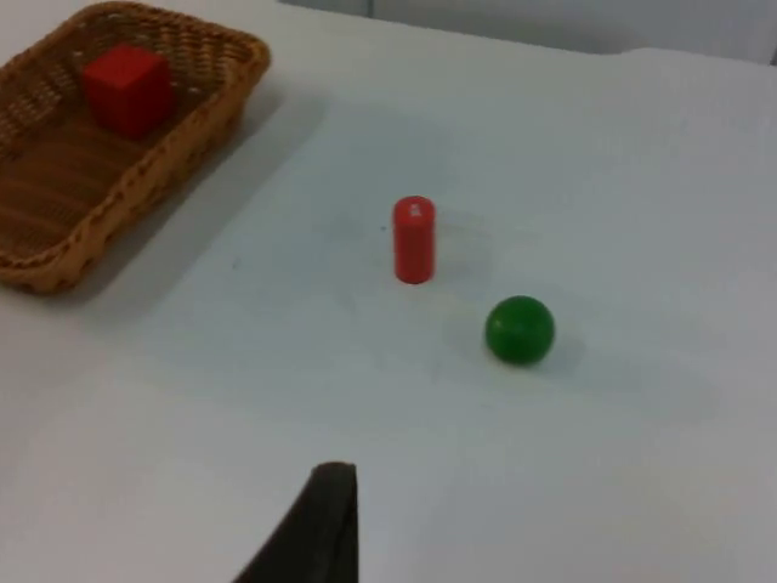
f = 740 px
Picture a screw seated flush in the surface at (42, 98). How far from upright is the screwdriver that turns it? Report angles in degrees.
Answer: 76
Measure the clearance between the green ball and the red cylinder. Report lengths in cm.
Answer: 6.6
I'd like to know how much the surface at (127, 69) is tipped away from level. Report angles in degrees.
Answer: 2
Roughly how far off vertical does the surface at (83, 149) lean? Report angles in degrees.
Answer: 89
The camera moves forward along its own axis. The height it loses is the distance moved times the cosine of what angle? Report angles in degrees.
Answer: 42
